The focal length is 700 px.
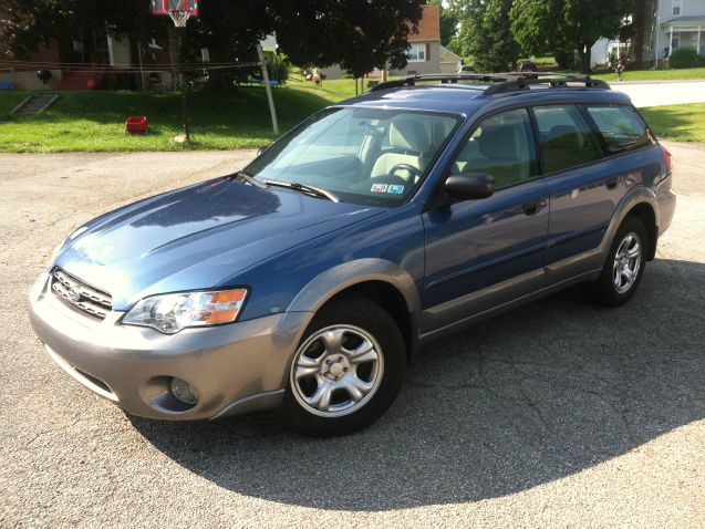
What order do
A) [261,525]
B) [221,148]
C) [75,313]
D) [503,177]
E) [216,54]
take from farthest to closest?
[216,54]
[221,148]
[503,177]
[75,313]
[261,525]

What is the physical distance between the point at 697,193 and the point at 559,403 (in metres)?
7.59

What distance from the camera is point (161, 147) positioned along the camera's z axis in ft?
54.0

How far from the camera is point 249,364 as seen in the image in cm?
310

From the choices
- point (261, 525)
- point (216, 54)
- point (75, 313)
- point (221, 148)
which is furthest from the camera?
point (216, 54)

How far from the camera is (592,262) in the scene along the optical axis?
4987mm

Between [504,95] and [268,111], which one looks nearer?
[504,95]

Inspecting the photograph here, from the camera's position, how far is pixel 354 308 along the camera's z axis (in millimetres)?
3451

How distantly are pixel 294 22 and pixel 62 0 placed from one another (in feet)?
23.3

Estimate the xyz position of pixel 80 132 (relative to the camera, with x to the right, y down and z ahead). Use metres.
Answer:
(-7.17, -3.48, 18.43)

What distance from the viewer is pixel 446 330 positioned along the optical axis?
159 inches

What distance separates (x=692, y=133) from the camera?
18071 mm

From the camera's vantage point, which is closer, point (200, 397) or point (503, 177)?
point (200, 397)

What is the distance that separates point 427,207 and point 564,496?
161 cm

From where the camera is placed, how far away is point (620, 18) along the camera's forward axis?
6107cm

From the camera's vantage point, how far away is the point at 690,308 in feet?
17.8

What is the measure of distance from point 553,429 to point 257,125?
2006 centimetres

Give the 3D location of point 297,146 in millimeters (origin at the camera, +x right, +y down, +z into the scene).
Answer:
(-375, -799, 4742)

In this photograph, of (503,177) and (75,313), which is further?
(503,177)

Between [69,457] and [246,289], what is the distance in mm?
1198

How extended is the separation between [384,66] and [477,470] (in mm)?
25326

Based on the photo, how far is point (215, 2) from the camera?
68.3ft

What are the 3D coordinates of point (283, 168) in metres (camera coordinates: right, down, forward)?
(-0.44, -0.62, 4.52)
